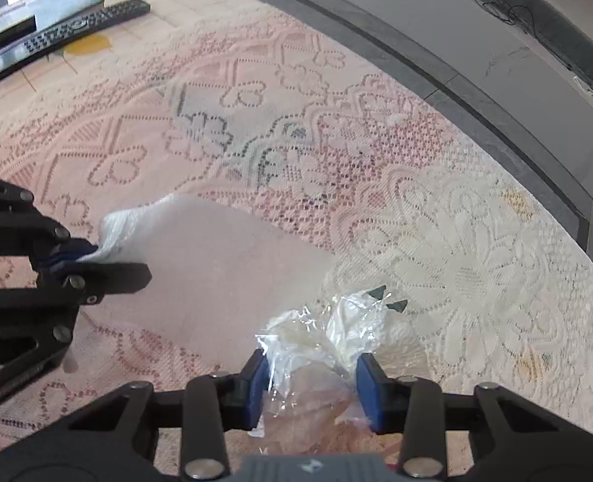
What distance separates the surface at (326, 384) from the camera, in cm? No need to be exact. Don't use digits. Thirteen centimetres.
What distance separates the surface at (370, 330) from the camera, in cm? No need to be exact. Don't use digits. Fifteen centimetres.
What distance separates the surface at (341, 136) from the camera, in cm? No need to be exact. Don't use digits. Thirty-five centimetres.
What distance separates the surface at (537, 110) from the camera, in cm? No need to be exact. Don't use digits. One hundred twenty-three centimetres.
